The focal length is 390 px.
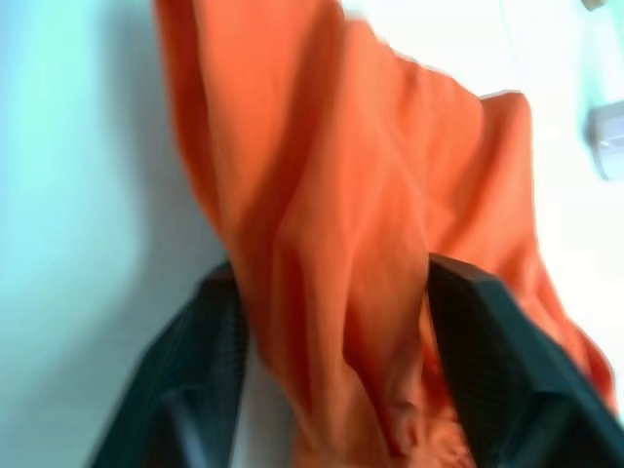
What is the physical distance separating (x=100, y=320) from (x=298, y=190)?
4.9 centimetres

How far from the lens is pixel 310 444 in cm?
7.8

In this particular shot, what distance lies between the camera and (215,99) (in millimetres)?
72

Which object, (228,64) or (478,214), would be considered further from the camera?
(478,214)

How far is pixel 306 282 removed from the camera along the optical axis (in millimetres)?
69

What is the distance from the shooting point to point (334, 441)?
0.245 feet

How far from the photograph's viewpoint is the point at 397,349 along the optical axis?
0.263 feet

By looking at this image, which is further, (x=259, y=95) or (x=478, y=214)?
(x=478, y=214)

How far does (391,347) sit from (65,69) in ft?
0.305

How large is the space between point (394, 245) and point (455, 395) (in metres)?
0.031

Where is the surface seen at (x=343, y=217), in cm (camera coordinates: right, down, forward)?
(0.7, -0.3, 7.1)

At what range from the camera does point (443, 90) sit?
0.123 metres

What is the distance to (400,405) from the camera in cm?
8.2

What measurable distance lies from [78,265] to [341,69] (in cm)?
6.8

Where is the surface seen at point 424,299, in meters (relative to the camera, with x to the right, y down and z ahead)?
(0.026, 0.015, 0.086)

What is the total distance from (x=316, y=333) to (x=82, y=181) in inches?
2.34

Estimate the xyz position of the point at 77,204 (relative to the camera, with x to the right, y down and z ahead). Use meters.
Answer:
(-0.049, -0.006, 0.081)

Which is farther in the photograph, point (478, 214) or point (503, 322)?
point (478, 214)

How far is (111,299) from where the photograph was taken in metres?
0.081

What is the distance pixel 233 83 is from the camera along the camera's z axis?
73 millimetres

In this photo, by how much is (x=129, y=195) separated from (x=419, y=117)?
0.082 meters
